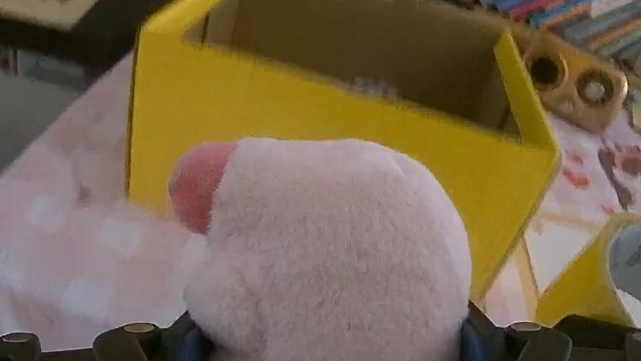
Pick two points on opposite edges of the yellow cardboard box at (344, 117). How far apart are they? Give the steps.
Real size ≈ 23.2 cm
Endpoints: (136, 61), (554, 175)
Apparent size = √((554 − 136)² + (175 − 61)²) = 433 px
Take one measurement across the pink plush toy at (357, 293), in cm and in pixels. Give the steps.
Real size ≈ 6.0 cm
Endpoints: (186, 305), (468, 286)
Apparent size = √((468 − 186)² + (305 − 286)²) = 283 px
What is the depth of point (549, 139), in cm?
29.5
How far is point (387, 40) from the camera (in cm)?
46.9
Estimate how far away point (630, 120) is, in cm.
72.2
